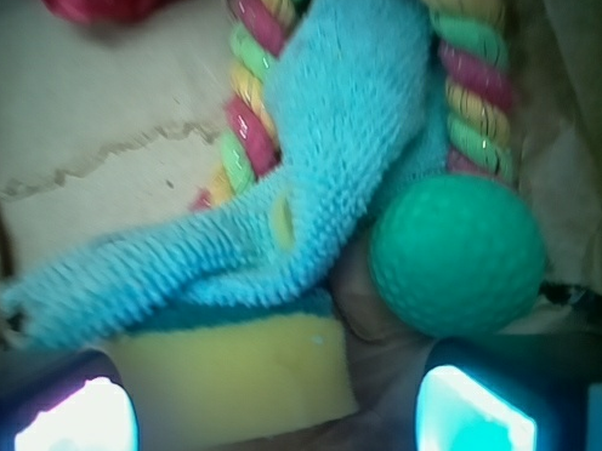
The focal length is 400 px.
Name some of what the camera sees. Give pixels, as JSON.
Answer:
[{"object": "green sponge", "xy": [238, 374]}]

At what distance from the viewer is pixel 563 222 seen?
10.8cm

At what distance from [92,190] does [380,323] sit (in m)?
0.099

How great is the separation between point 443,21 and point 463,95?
1.9cm

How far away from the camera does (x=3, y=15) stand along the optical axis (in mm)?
127

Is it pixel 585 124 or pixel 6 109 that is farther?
pixel 6 109

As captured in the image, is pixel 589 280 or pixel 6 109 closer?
pixel 589 280

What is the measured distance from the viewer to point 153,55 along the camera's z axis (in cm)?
13.0

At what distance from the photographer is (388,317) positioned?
11.7 centimetres

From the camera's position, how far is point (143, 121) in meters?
0.127

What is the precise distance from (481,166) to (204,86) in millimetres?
87

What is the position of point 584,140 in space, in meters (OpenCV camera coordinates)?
(0.073, -0.022, 0.104)

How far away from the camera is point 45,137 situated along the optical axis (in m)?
0.126

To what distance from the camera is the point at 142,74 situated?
0.129 metres

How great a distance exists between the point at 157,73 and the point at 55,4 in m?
0.036

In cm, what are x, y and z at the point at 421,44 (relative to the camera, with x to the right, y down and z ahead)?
(3.2, -4.8, 10.7)

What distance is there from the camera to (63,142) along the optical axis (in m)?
0.126
